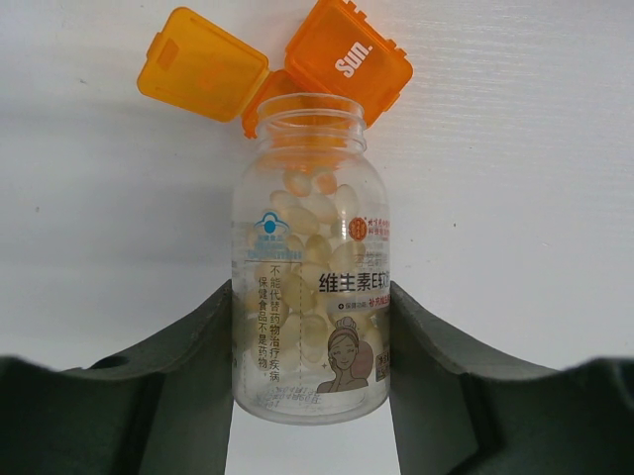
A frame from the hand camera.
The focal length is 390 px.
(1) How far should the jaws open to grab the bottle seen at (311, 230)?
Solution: Best guess: 4.7 cm.
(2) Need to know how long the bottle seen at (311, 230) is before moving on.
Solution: That's around 9.4 cm.
